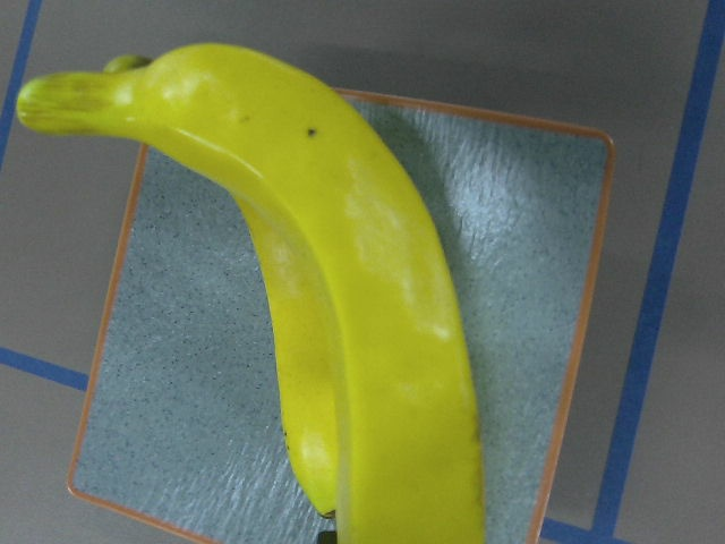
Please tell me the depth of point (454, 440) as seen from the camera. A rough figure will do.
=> 13 centimetres
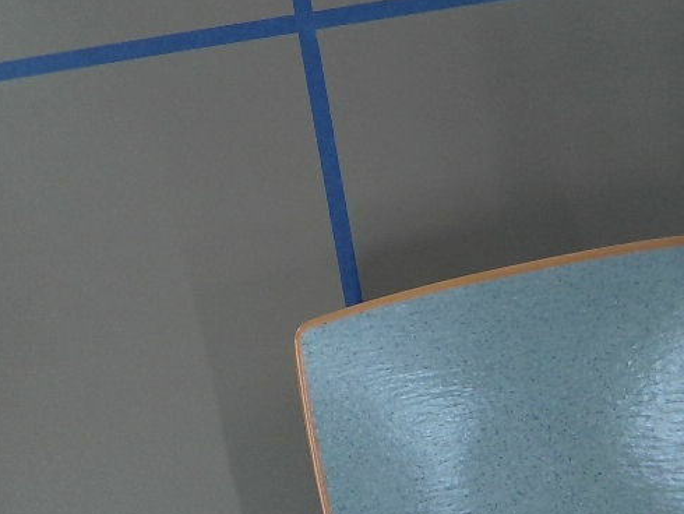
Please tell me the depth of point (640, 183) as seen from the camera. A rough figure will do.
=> 37 centimetres
